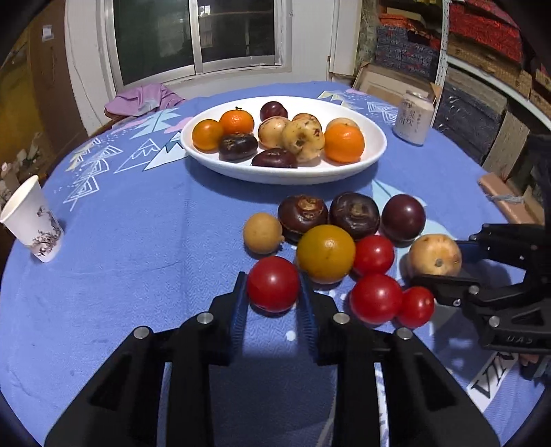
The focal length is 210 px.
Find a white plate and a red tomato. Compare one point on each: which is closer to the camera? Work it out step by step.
White plate: at (326, 171), depth: about 15.8 cm
Red tomato: at (272, 281), depth: about 10.8 cm
Comparison: 10.8 < 15.8
Closer to the camera: red tomato
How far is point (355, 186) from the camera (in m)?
0.204
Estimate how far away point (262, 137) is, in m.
0.226
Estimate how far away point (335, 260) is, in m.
0.115
